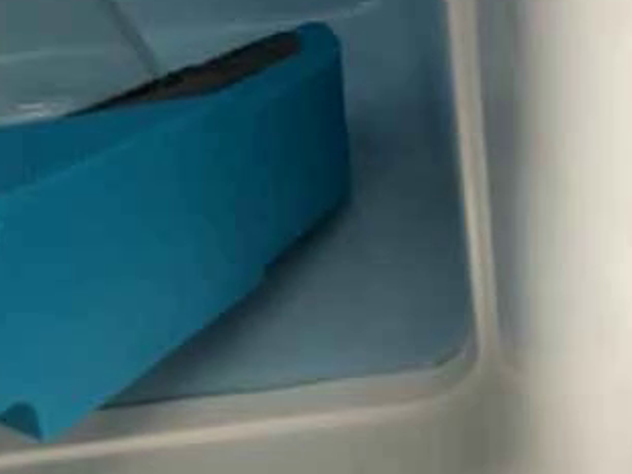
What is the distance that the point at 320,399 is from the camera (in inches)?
5.35

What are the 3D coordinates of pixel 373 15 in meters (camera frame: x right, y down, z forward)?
(0.015, -0.057, 0.224)

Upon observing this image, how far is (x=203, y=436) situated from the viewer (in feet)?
0.442

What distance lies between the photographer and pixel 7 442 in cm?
14.0

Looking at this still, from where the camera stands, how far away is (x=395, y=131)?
0.609 ft

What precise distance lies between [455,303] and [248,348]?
0.034 metres

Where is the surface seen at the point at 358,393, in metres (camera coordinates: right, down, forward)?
(0.007, 0.024, 0.135)

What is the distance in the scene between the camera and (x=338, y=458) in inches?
5.04

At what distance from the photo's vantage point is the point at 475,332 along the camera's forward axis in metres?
0.137

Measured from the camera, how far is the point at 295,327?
148mm

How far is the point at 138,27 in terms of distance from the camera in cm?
22.9

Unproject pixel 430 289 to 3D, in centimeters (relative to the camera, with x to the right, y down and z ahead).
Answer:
(1.9, 0.9, 14.8)

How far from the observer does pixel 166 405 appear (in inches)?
5.51

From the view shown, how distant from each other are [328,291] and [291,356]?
0.049 ft

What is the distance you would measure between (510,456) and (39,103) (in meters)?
0.150
